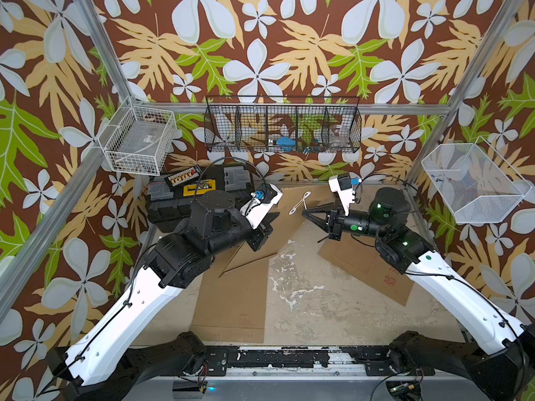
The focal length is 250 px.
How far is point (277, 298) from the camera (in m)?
0.883
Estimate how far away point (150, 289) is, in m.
0.394
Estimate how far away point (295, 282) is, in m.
0.917
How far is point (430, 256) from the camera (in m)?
0.499
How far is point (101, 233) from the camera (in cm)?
79.0
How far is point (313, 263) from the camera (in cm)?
96.6
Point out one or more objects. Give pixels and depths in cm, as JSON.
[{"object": "kraft file bag with string", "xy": [229, 307], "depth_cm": 86.0}, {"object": "black wire basket", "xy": [279, 123], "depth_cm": 98.3}, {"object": "screwdriver bit set case", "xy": [174, 179], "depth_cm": 96.0}, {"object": "blue object in basket", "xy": [287, 144], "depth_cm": 95.6}]
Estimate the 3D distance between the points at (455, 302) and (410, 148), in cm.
84.2
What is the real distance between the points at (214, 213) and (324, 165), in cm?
88.2
